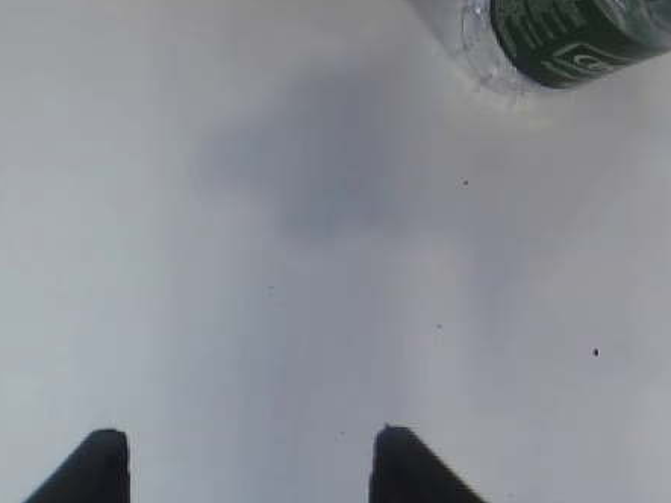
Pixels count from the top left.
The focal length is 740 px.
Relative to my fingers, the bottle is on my right.
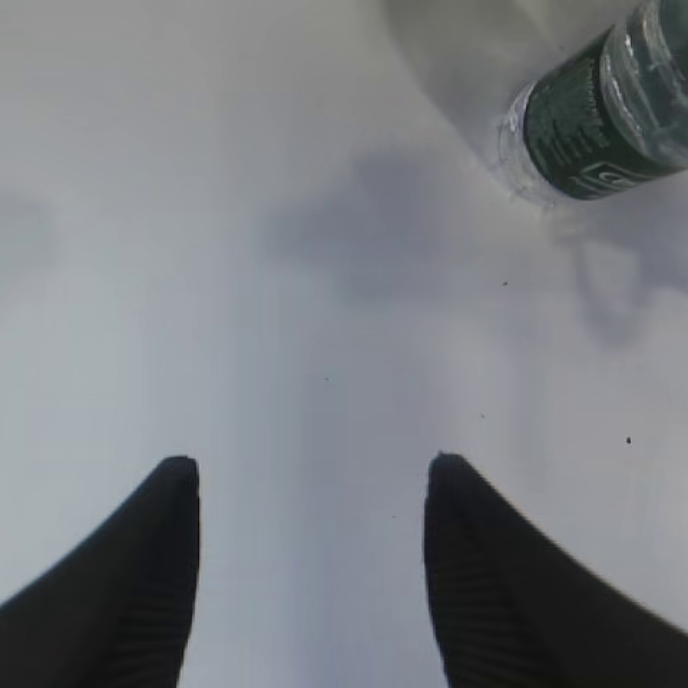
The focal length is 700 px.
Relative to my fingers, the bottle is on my right.
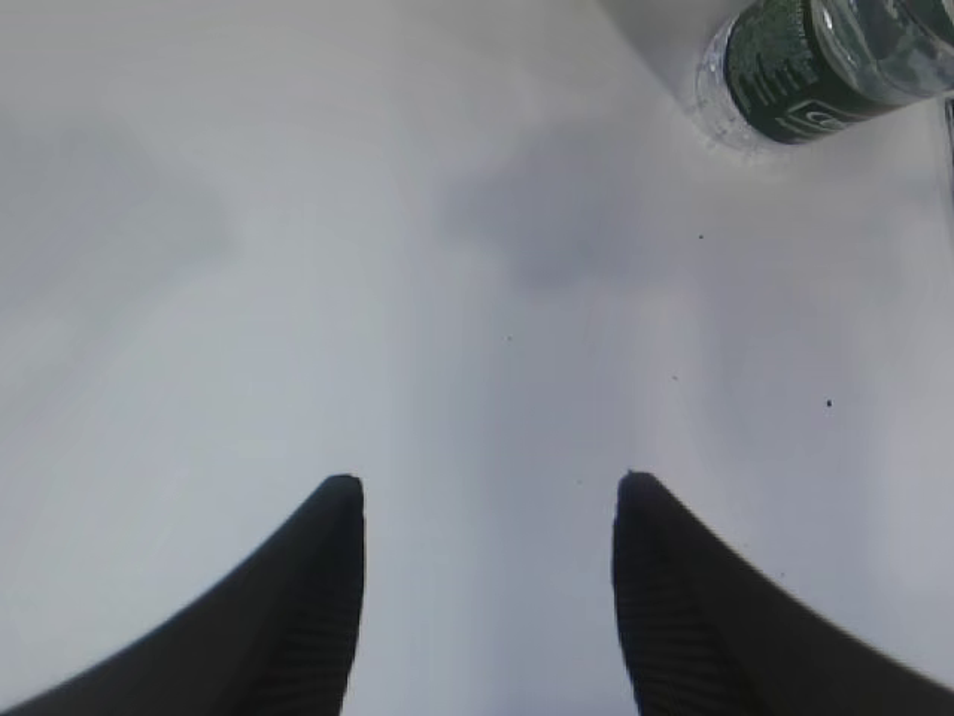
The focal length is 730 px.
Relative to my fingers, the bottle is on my right.
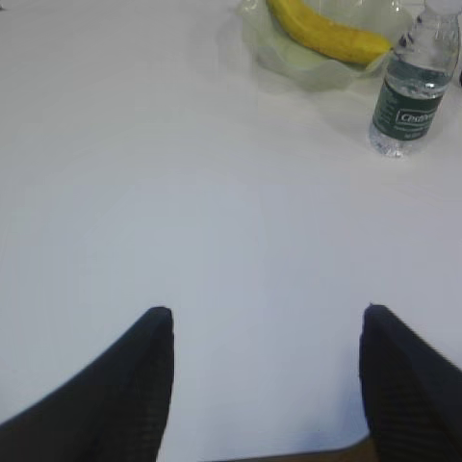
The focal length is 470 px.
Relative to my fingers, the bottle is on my right.
